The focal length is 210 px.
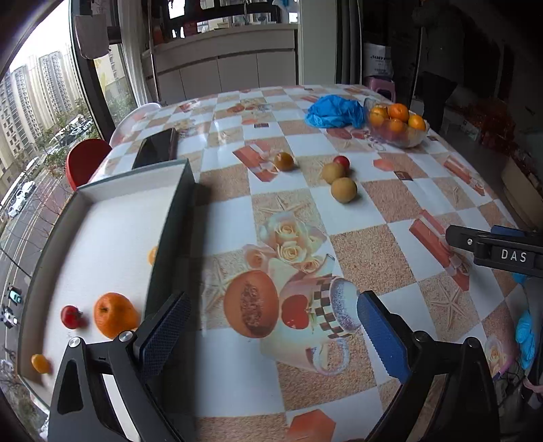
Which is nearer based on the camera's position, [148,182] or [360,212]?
[360,212]

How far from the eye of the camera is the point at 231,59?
111.5cm

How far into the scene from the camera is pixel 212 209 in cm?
21.2

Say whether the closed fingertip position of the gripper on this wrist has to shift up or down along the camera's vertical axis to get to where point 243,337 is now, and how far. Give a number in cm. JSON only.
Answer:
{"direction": "down", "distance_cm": 3.9}

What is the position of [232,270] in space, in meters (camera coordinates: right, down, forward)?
(-0.034, 0.031, 0.167)

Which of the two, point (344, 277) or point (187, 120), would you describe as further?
point (187, 120)

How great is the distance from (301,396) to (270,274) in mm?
96

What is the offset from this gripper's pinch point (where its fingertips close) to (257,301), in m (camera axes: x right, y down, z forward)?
(-0.012, 0.017, 0.019)

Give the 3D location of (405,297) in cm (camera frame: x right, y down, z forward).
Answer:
(10.8, 5.4, 14.0)

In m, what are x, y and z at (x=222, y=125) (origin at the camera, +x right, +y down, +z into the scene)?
(-0.099, -0.205, 0.356)

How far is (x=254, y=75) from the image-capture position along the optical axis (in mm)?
1244

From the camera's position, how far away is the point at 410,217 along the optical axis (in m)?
0.192

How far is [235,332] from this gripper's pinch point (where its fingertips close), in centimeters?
4.6

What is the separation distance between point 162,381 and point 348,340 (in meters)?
0.138

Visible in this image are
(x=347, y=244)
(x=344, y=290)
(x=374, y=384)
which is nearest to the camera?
(x=374, y=384)

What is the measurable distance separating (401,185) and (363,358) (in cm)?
20.9

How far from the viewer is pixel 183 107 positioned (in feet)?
1.572

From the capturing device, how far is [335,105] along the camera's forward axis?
326mm

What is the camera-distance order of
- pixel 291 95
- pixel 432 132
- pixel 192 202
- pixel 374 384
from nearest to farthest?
1. pixel 374 384
2. pixel 192 202
3. pixel 432 132
4. pixel 291 95

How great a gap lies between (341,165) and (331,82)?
5.013 feet

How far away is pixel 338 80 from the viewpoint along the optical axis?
4.051 ft

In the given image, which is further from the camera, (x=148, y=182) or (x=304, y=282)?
(x=148, y=182)

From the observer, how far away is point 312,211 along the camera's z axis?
7.99 inches

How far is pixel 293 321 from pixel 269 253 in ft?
0.201

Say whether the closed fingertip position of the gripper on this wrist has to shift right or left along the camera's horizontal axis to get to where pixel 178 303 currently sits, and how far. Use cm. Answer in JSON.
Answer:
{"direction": "left", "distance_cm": 4.9}

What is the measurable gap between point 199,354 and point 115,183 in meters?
0.249

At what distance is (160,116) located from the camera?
0.452 meters
